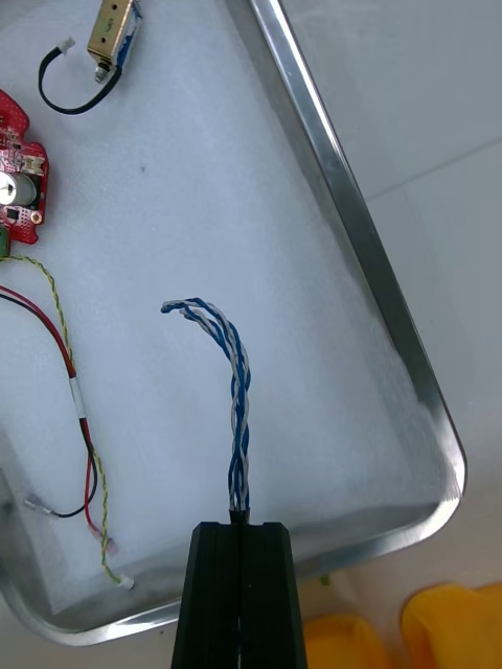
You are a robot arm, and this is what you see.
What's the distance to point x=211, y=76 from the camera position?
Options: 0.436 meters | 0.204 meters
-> 0.204 meters
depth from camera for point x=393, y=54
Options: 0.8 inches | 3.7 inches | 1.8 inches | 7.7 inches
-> 7.7 inches
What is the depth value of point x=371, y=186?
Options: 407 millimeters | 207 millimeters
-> 207 millimeters
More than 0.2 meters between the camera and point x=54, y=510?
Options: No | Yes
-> Yes
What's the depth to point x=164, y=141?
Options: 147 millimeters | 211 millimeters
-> 211 millimeters
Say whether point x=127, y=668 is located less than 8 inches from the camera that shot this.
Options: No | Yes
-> No
